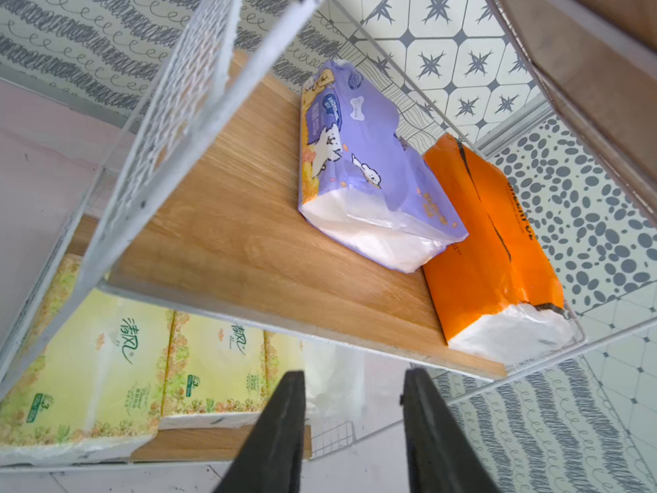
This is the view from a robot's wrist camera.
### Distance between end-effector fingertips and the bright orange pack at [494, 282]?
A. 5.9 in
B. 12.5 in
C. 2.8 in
A

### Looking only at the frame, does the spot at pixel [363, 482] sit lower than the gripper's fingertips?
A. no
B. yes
B

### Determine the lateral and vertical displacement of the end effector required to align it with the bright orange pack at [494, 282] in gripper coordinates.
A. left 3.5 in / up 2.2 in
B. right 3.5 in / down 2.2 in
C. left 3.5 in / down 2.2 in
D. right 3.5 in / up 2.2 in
B

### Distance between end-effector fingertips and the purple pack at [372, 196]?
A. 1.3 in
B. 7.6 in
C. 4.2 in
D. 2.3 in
C

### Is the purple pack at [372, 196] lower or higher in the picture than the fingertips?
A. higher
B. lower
A

